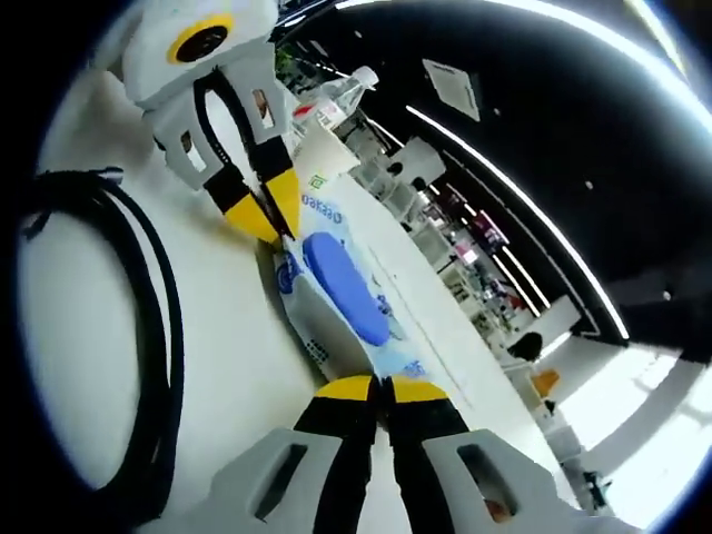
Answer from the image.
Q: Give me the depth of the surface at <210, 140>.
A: 102 millimeters.
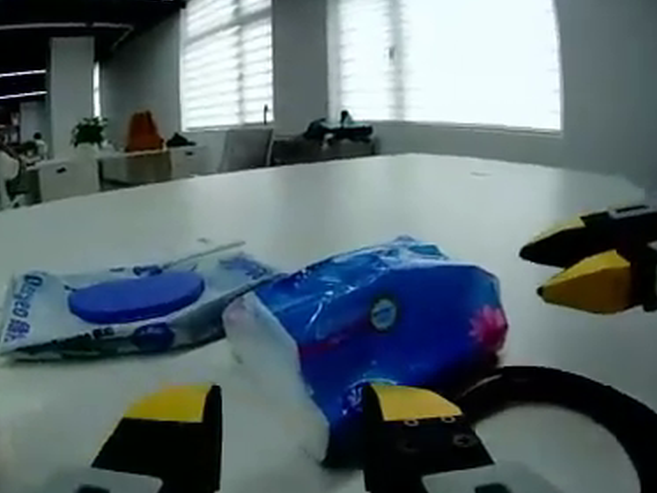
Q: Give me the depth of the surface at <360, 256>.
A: 198 millimeters.
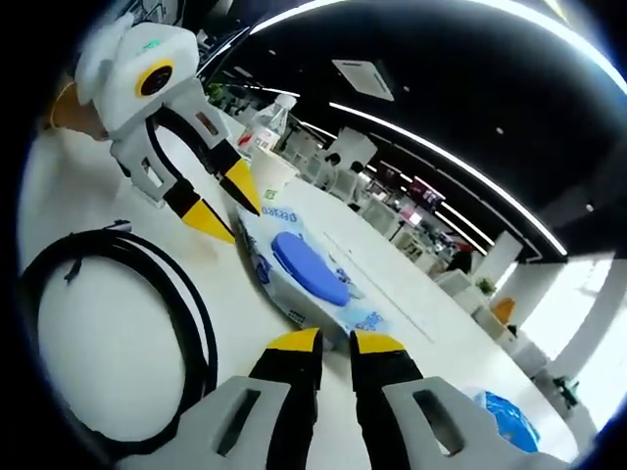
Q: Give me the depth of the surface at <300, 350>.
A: 87 millimeters.
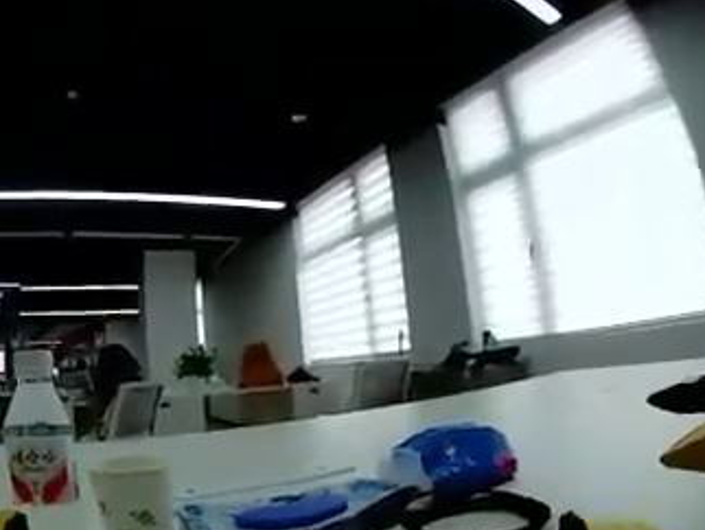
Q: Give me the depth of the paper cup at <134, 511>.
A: 293 millimeters.
